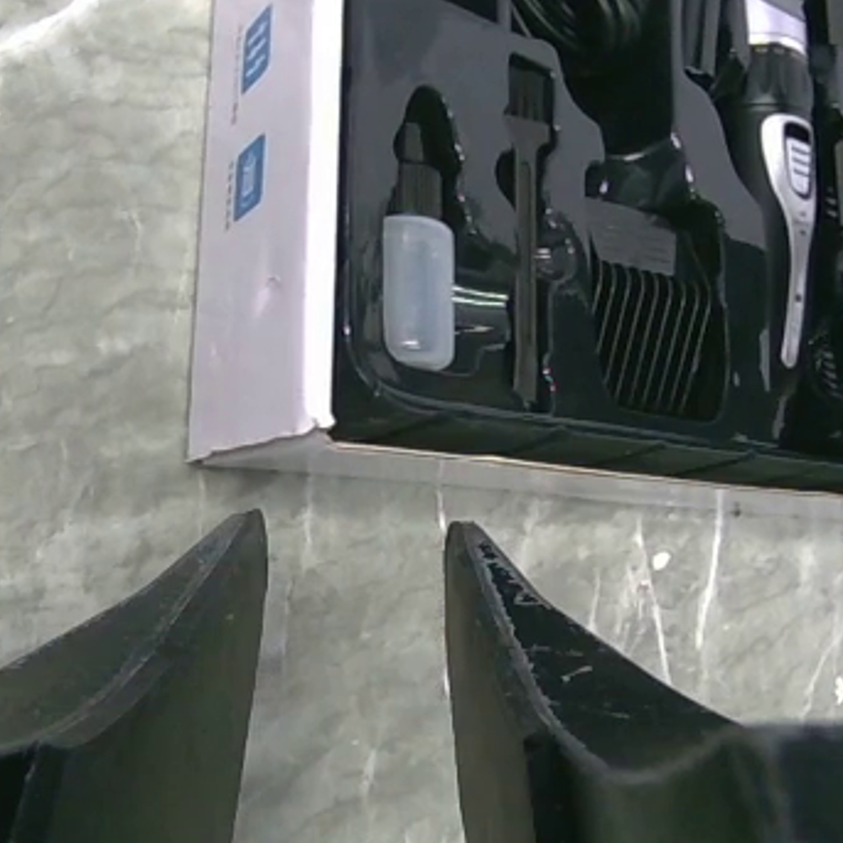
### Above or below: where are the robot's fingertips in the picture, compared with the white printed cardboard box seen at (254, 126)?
Below.

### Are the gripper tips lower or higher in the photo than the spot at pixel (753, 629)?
Higher.

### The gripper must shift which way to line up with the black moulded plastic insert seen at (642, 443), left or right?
Right.

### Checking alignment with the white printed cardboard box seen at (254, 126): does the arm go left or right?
Left.

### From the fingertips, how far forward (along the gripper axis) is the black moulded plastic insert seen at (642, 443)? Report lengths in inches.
2.3 inches.

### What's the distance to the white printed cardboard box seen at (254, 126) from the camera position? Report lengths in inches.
8.2 inches.

